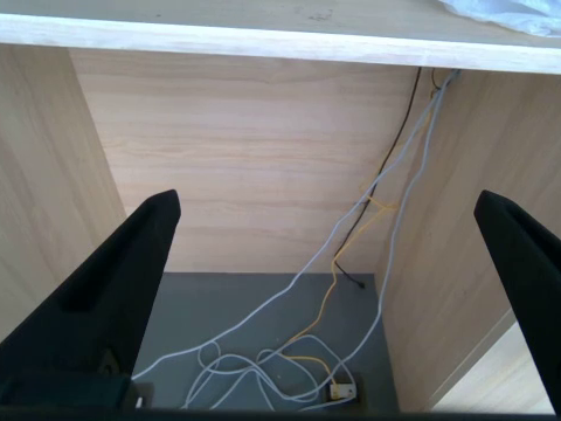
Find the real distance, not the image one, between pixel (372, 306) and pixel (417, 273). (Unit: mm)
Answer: 323
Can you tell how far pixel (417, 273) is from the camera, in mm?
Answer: 920
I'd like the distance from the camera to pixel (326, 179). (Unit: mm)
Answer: 1001
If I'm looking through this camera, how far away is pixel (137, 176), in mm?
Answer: 1000
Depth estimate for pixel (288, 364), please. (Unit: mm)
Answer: 1096
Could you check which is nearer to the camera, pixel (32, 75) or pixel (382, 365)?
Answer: pixel (32, 75)
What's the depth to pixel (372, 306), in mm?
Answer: 1204
